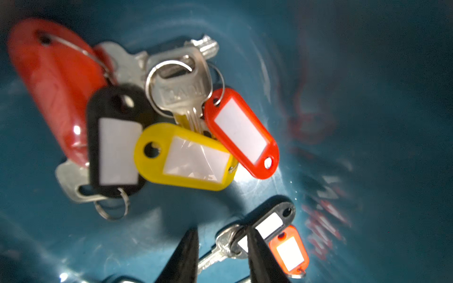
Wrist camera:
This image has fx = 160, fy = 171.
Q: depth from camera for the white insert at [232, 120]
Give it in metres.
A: about 0.071 m
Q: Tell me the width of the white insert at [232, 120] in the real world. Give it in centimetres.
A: about 1.2 cm
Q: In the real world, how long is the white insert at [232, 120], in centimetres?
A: about 2.9 cm
